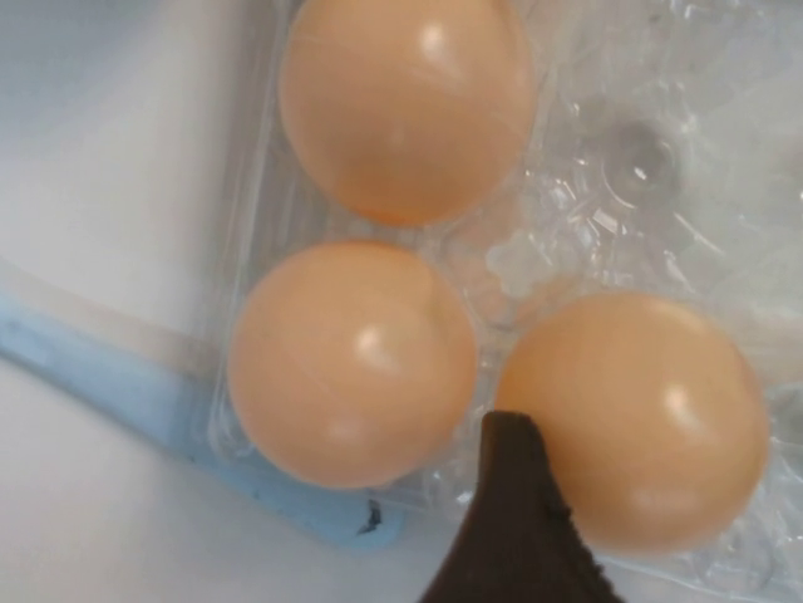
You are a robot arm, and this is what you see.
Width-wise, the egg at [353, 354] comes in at 4.4 cm.
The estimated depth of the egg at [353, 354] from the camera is 12.6 cm.
